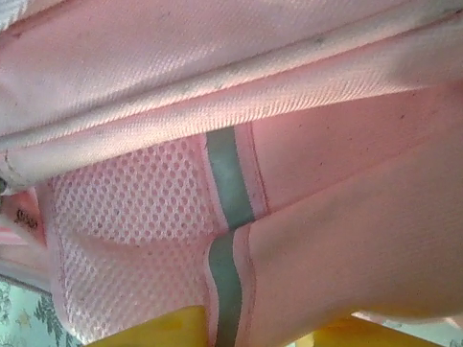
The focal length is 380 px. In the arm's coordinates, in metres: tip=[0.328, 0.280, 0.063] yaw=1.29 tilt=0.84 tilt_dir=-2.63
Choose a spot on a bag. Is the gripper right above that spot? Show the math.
Bag: at (281, 141)
Spot straight below the gripper: (252, 324)
Offset right in the picture ~ 0.003 m
Offset up in the picture ~ 0.048 m
Picture right, in the arm's axes = (cos(yaw), sin(yaw)) = (cos(1.29), sin(1.29)) = (0.277, 0.961)
Picture up, in the arm's axes = (-sin(yaw), cos(yaw)) = (-0.961, 0.277)
Move = offset right * picture right + offset up * picture up = 0.003 * (0.277, 0.961) + 0.048 * (-0.961, 0.277) = (-0.045, 0.016) m
Goal = tip + move = (0.328, 0.280) + (-0.045, 0.016) = (0.283, 0.296) m
Distance to move = sqrt((-0.045)**2 + 0.016**2) = 0.048 m
Lined up (within 0.02 m)? 0.048 >= 0.02, so no
